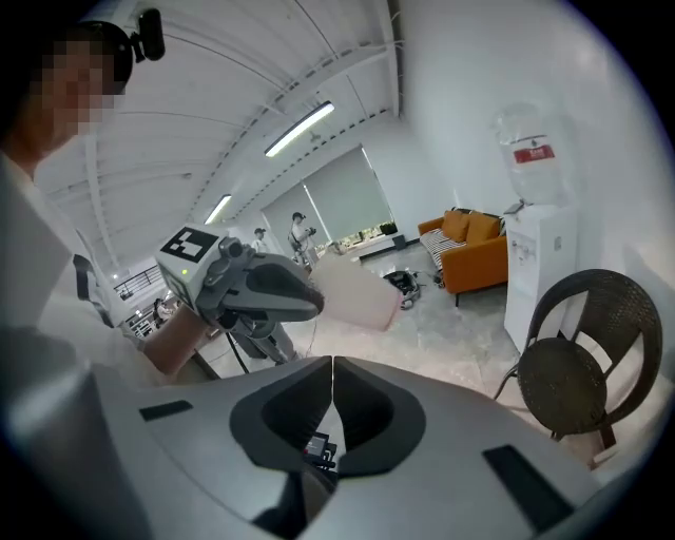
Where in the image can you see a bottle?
(532, 158)

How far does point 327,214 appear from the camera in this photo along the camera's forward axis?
4.03 m

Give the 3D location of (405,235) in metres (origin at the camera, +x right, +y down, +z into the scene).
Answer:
(1.597, -0.897, 3.408)

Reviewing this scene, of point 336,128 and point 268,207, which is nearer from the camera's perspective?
point 336,128

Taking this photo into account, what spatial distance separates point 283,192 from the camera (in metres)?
3.97

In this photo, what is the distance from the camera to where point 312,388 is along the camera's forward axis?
0.273ft

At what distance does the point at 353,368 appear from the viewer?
0.278ft

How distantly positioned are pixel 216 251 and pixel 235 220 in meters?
5.90

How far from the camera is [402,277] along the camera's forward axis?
2.01m

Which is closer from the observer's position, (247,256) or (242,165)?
(247,256)

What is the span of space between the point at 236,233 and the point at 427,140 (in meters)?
5.67

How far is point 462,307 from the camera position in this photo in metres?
1.23

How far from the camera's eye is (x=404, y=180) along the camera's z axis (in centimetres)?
290.1

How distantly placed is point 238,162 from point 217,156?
1.428 feet

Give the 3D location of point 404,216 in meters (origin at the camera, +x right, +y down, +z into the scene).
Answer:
(1.517, -1.284, 3.230)

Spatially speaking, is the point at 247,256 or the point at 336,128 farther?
the point at 336,128

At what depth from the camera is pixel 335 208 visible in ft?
12.66

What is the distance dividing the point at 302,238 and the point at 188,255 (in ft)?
11.18
